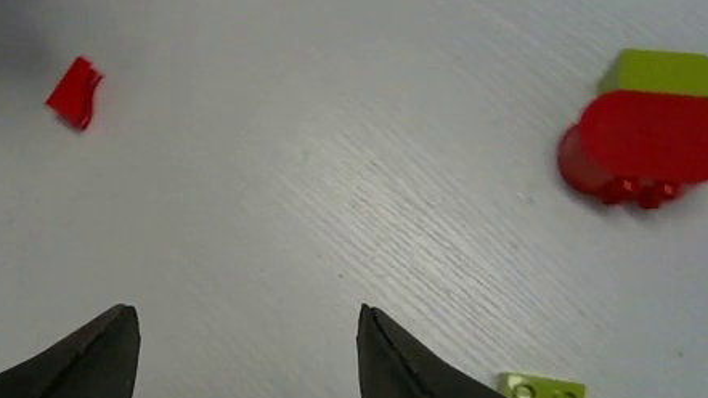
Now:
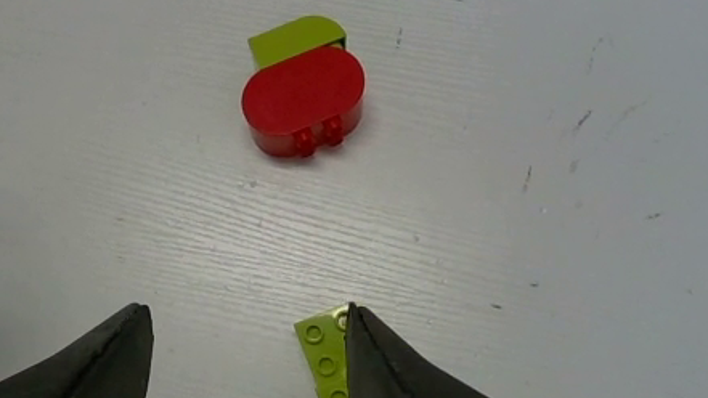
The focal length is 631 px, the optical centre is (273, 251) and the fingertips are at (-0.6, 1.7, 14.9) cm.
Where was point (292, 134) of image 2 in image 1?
[615, 176]
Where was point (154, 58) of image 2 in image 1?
[493, 17]
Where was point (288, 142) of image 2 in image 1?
[603, 179]
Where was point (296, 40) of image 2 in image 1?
[677, 77]
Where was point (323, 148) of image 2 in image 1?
[630, 204]
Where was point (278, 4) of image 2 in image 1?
[662, 23]
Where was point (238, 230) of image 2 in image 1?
[491, 241]
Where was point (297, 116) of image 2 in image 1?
[633, 160]
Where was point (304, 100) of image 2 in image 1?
[650, 146]
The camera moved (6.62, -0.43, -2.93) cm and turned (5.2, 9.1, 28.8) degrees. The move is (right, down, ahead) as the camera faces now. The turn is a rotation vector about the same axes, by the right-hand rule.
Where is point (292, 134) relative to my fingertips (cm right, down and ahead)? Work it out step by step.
Same point in image 1: (615, 176)
Lens distortion: small
Corrected for the turn = (615, 176) rotated by (-5.2, -9.1, -28.8) degrees = (437, 115)
Parallax in x = 437 - 292 = 145 px
Pixels from centre = 437 - 273 = 164 px
Depth = (focal length · move right - pixels from centre · move ahead) / parallax = (631 · 6.62 - 164 · (-2.93)) / 145 = (4177.22 - (-480.52)) / 145 = 4657.74 / 145 = 32.1 cm
Right of the camera = (x - centre x) · depth / focal length = (292 - 273) · 32.1 / 631 = 1.0 cm
Down from the camera = (y - centre y) · depth / focal length = (134 - 251) · 32.1 / 631 = -6.0 cm
From the fingertips = (right, down, depth) - fingertips = (1.0, -6.0, 32.1) - (-0.6, 1.7, 14.9) = (1.6, -7.7, 17.2) cm
Between the fingers? no
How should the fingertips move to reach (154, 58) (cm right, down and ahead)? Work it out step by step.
Same point in image 1: (493, 17)
Lens distortion: small
Corrected for the turn = (493, 17) rotated by (-5.2, -9.1, -28.8) degrees = (268, 35)
Parallax in x = 268 - 154 = 114 px
Pixels from centre = 268 - 273 = -5 px
Depth = (focal length · move right - pixels from centre · move ahead) / parallax = (631 · 6.62 - (-5) · (-2.93)) / 114 = (4177.22 - 14.65) / 114 = 4162.57 / 114 = 36.5 cm
Right of the camera = (x - centre x) · depth / focal length = (154 - 273) · 36.5 / 631 = -6.9 cm
Down from the camera = (y - centre y) · depth / focal length = (58 - 251) · 36.5 / 631 = -11.2 cm
From the fingertips = (right, down, depth) - fingertips = (-6.9, -11.2, 36.5) - (-0.6, 1.7, 14.9) = (-6.3, -12.9, 21.6) cm
Between the fingers? no
